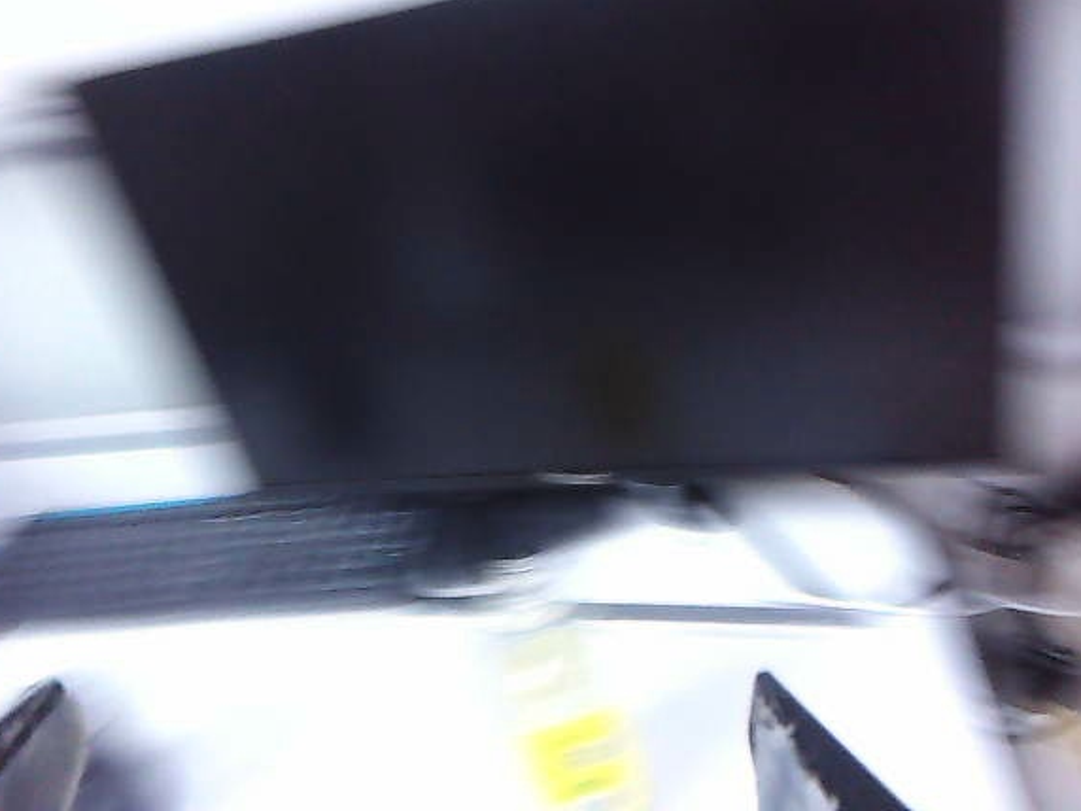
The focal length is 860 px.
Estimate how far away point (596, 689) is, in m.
0.545
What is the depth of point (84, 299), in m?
0.731
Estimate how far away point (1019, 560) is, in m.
0.596
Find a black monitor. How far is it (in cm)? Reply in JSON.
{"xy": [645, 214], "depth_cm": 47.3}
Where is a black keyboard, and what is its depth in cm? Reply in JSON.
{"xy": [257, 551], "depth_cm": 69.5}
